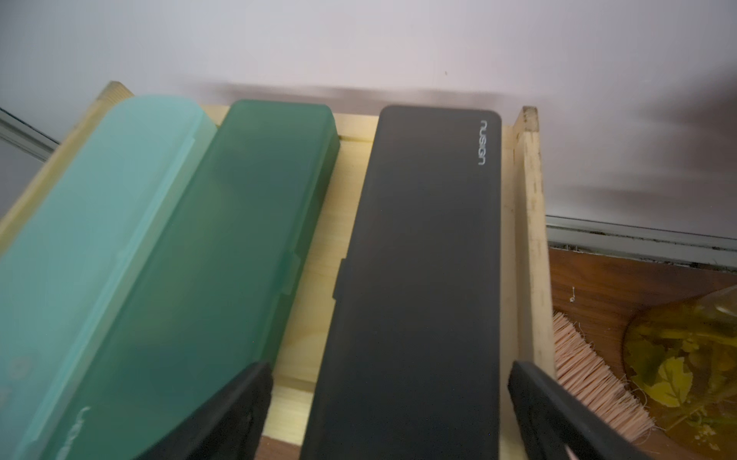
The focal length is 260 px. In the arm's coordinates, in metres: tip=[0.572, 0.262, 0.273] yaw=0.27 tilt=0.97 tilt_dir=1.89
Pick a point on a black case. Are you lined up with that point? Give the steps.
Black case: at (408, 388)
Spot straight below the gripper: (383, 378)
Offset right in the picture: about 0.009 m
Offset up in the picture: about -0.004 m
Picture right, in the arm's axes = (cos(yaw), sin(yaw)) = (cos(0.27), sin(0.27)) = (0.964, 0.267)
Picture up, in the arm's axes = (-sin(yaw), cos(yaw)) = (-0.267, 0.964)
Move = offset right * picture right + offset up * picture up = 0.009 * (0.964, 0.267) + (-0.004) * (-0.267, 0.964) = (0.010, -0.001) m
New position = tip + move = (0.572, 0.262) + (0.010, -0.001) = (0.582, 0.261) m
Length of the move = sqrt(0.010^2 + (-0.001)^2) = 0.010 m
Lined up (within 0.02 m)? 0.010 < 0.02, so yes
